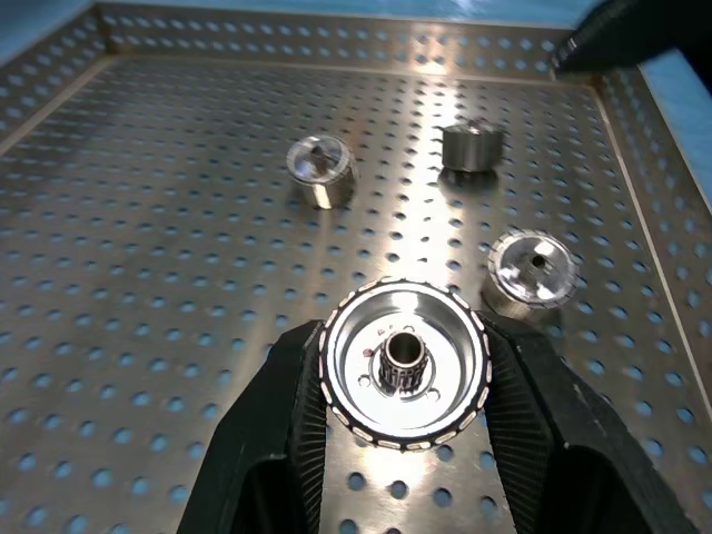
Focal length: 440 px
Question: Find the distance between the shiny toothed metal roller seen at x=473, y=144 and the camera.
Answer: 24 cm

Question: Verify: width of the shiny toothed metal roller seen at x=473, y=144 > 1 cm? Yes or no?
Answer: yes

